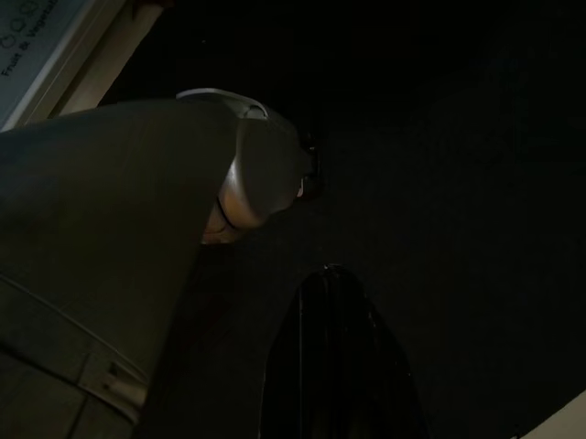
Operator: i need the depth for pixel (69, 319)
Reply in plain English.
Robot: Seen from the camera, pixel (69, 319) lies at a depth of 3.2 inches.
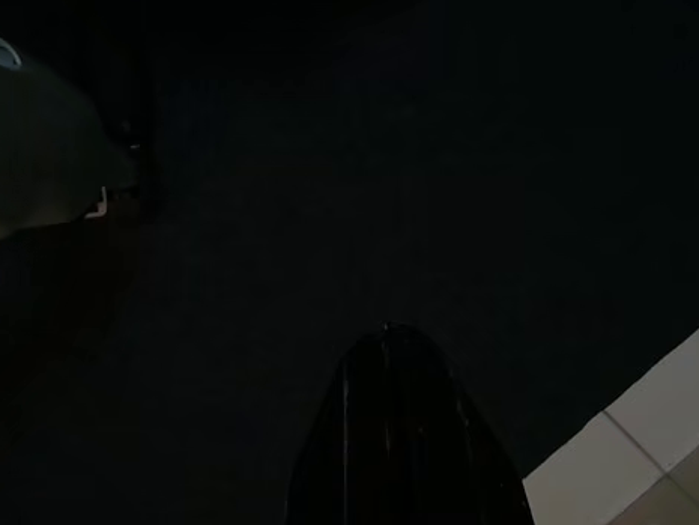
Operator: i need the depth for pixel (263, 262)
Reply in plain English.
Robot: Seen from the camera, pixel (263, 262) lies at a depth of 21.0 inches.
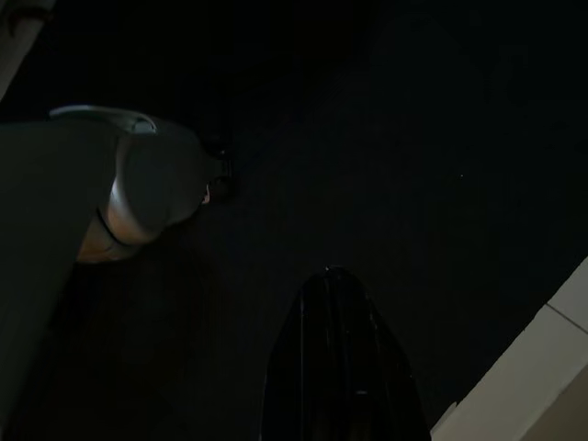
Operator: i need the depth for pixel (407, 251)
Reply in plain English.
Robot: Seen from the camera, pixel (407, 251) lies at a depth of 23.7 inches.
